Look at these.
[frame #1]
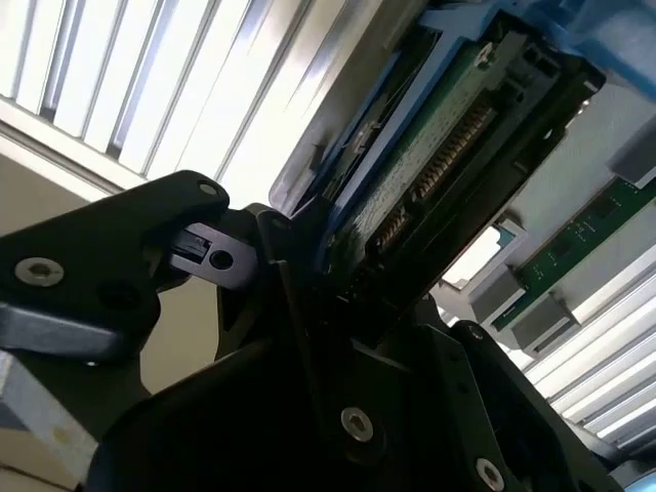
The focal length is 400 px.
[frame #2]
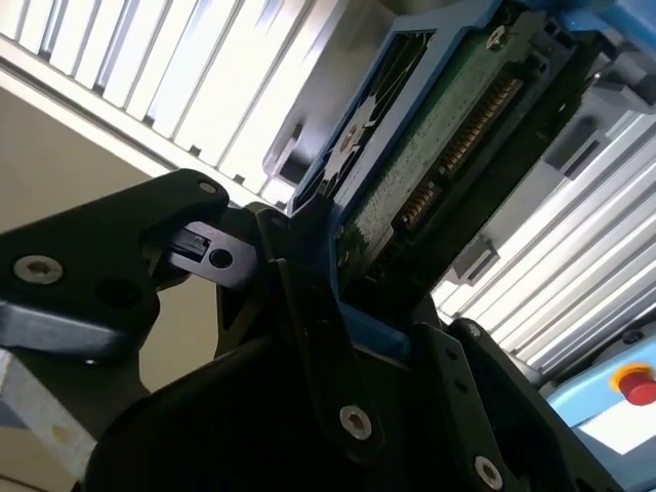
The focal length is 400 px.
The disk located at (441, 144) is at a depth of 9.7 cm.
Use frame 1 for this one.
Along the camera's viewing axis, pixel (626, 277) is 25.7 cm out.
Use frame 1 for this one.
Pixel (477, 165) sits 8.5 cm from the camera.
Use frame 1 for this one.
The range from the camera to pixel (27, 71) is 22.2 cm.
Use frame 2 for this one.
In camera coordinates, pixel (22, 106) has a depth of 30.8 cm.
